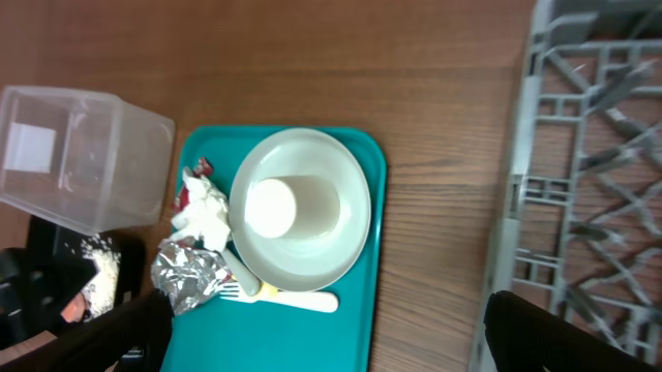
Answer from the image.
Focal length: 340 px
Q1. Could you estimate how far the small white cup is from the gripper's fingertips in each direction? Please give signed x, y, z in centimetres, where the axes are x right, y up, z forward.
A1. (-3.2, 1.9, 21.3)

